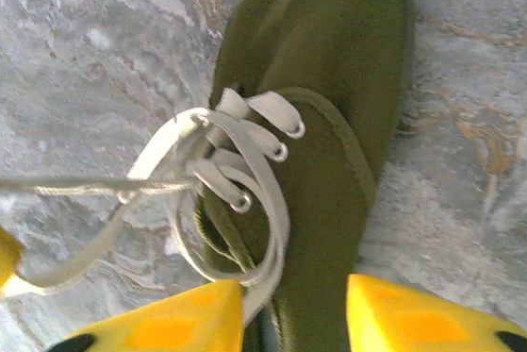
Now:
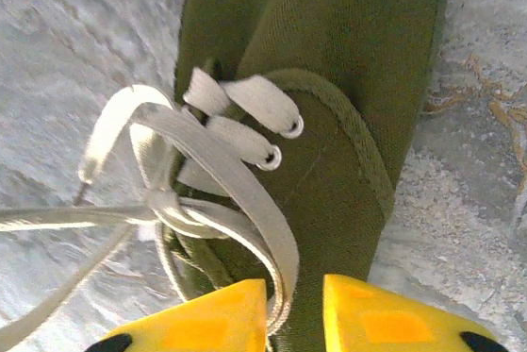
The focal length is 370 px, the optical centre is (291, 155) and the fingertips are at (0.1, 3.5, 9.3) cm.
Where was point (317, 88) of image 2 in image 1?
[314, 101]
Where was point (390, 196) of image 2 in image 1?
[371, 186]
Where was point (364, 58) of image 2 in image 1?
[351, 82]
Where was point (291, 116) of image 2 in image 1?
[295, 121]
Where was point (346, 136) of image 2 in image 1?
[336, 137]
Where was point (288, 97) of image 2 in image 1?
[293, 107]
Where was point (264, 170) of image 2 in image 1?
[273, 160]
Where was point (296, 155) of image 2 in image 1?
[297, 151]
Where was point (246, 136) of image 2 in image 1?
[261, 134]
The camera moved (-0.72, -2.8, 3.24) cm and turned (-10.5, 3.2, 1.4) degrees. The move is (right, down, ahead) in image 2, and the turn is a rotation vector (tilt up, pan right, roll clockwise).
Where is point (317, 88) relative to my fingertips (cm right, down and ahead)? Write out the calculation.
In image 1: (314, 101)
Lens distortion: small
Corrected for the turn = (314, 101) rotated by (10.5, -3.2, -1.4) degrees = (292, 29)
Disparity in y = 29 - 88 = -59 px
Pixels from centre = 29 - 155 = -126 px
Depth = (focal length * move down - pixels from centre * move ahead) / disparity = (370 * (-2.8) - (-126) * 3.24) / (-59) = (-1036 - (-408.24)) / (-59) = -627.76 / (-59) = 10.6 cm
Right of the camera = (x - centre x) * depth / focal length = (317 - 291) * 10.6 / 370 = 0.7 cm
Down from the camera = (y - centre y) * depth / focal length = (88 - 155) * 10.6 / 370 = -1.9 cm
From the fingertips = (right, down, depth) - fingertips = (0.7, -1.9, 10.6) - (0.1, 3.5, 9.3) = (0.6, -5.4, 1.3) cm
Would the fingertips close on that exact spot? no
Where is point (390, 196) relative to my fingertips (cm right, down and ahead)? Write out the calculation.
In image 1: (371, 186)
Lens distortion: small
Corrected for the turn = (371, 186) rotated by (10.5, -3.2, -1.4) degrees = (350, 116)
Disparity in y = 116 - 196 = -80 px
Pixels from centre = 116 - 155 = -39 px
Depth = (focal length * move down - pixels from centre * move ahead) / disparity = (370 * (-2.8) - (-39) * 3.24) / (-80) = (-1036 - (-126.36)) / (-80) = -909.64 / (-80) = 11.4 cm
Right of the camera = (x - centre x) * depth / focal length = (390 - 291) * 11.4 / 370 = 3.1 cm
Down from the camera = (y - centre y) * depth / focal length = (196 - 155) * 11.4 / 370 = 1.3 cm
From the fingertips = (right, down, depth) - fingertips = (3.1, 1.3, 11.4) - (0.1, 3.5, 9.3) = (3.0, -2.2, 2.1) cm
Would the fingertips close on that exact spot? no
